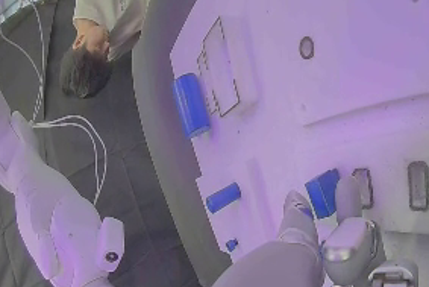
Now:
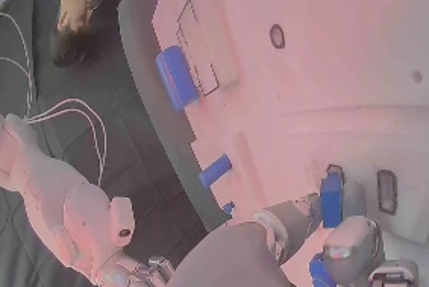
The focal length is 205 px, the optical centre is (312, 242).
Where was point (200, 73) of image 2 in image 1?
[218, 95]
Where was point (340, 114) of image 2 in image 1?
[366, 117]
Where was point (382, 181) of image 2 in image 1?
[413, 175]
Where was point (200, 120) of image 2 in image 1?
[209, 153]
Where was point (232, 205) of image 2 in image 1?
[235, 243]
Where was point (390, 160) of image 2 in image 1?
[420, 150]
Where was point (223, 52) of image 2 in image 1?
[246, 71]
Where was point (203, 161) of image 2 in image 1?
[208, 198]
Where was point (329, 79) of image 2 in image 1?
[358, 80]
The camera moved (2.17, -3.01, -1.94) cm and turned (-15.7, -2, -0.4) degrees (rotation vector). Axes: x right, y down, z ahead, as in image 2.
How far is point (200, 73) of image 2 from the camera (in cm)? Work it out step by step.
In image 1: (218, 95)
Lens distortion: too large to triangulate
Depth by eye ≈ 15.3 cm
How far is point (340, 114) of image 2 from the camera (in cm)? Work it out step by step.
In image 1: (366, 117)
Lens distortion: too large to triangulate
Depth by eye ≈ 11.6 cm
